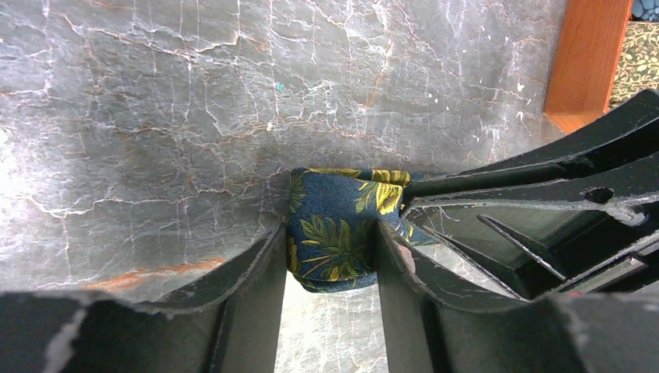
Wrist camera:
(1) Okay, the surface at (66, 200) versus the surface at (508, 136): which one's closer to the camera? Format: JSON
Solution: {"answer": "surface at (66, 200)"}
(2) Distance to the surface at (475, 156) exceeds distance to the surface at (497, 203) by how much (mm)? Format: JSON
Solution: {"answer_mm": 111}
(3) Say the depth of the surface at (179, 38). Answer in mm. Format: JSON
Solution: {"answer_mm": 124}
(4) Estimate the true distance between the surface at (220, 85) and the surface at (66, 200). Answer in mm. Format: JSON
Solution: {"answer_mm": 67}
(5) What's the camera depth reading for the surface at (165, 53) (mm)? Format: JSON
Solution: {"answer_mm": 122}
(6) How far apart, point to point, are the surface at (497, 203) and the surface at (475, 156) (mm)? Format: JSON
Solution: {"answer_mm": 121}
(7) Depth to the surface at (220, 85), please. Answer in mm. Format: JSON
Solution: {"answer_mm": 135}
